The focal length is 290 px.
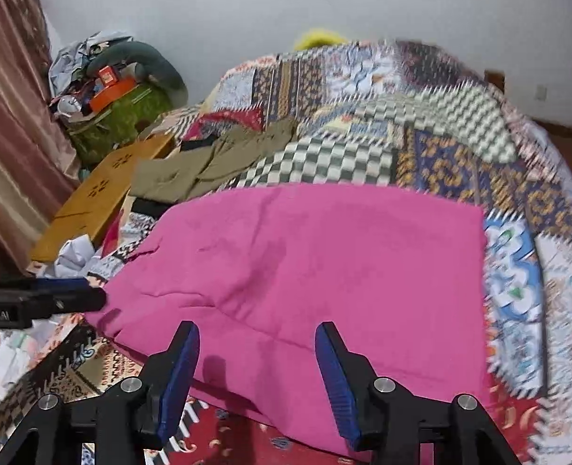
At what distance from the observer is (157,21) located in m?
1.27

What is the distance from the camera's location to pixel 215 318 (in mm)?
176

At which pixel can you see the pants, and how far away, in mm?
(311,277), 192 mm

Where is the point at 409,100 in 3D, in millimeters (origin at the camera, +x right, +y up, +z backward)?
(219, 232, -440)

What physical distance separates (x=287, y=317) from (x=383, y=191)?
179 mm

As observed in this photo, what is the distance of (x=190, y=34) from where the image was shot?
133.6 centimetres

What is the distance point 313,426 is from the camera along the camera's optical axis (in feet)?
0.38

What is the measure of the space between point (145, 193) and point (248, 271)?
0.40 metres

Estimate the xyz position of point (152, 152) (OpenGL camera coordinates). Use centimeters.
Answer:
(-39.4, 25.1, -79.1)

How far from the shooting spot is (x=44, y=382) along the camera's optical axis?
0.16 meters

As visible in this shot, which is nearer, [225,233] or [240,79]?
[225,233]

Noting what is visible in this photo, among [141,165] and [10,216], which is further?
[10,216]

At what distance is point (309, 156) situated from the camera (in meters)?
0.35

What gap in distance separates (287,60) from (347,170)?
57.7 cm

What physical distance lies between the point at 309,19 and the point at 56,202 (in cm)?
176.3

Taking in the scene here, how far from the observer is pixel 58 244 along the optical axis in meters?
0.59

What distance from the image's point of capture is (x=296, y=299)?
178 mm

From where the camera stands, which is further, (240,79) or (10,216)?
(10,216)
